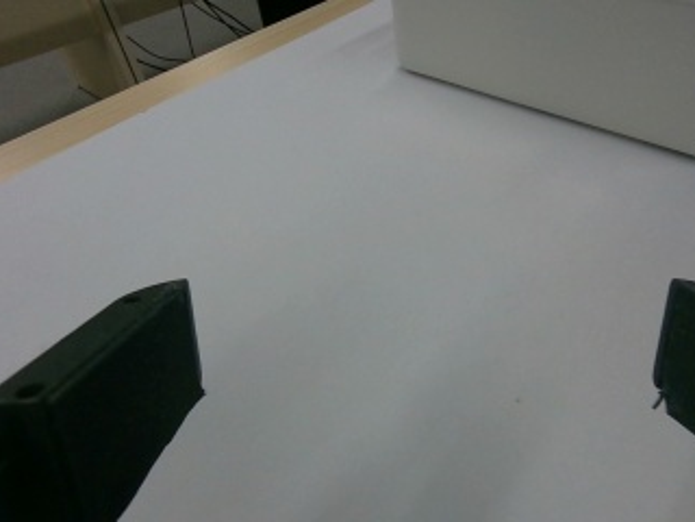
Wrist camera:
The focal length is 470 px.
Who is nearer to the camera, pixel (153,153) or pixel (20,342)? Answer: pixel (20,342)
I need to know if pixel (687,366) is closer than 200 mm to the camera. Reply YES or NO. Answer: YES
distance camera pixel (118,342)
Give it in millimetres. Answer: 70 mm
